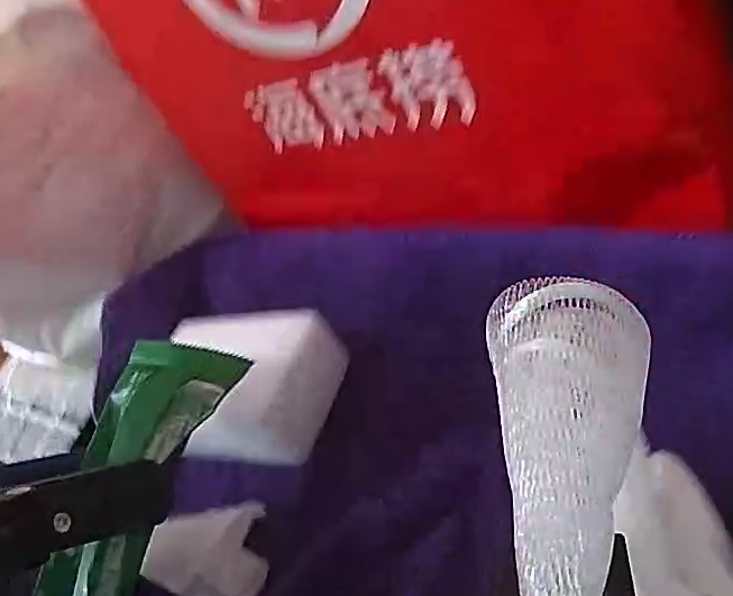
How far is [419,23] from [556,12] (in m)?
0.04

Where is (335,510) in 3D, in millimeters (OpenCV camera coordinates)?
(-12, 70, 226)

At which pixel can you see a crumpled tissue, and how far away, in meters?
(216, 564), 0.222 meters

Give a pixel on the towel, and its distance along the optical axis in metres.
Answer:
[412,311], 0.257 metres

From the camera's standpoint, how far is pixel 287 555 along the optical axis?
0.730ft

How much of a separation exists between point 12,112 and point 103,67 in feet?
0.22

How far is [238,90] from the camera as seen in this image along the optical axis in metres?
0.26

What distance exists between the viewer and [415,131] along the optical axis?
0.744 feet

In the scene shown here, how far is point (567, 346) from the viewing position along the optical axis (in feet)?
0.40

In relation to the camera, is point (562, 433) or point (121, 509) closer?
point (562, 433)

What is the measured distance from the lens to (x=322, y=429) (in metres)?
0.25

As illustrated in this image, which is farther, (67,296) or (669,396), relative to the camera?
(67,296)

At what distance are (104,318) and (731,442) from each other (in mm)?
276

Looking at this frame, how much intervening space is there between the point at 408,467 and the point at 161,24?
0.620ft

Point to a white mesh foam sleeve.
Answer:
[564, 423]

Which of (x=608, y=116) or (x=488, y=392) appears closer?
(x=608, y=116)

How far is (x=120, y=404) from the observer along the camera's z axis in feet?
0.71

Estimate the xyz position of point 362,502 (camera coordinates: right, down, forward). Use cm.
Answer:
(-0.3, 6.6, 22.2)

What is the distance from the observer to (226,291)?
31.8 centimetres

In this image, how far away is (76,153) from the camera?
31.9cm
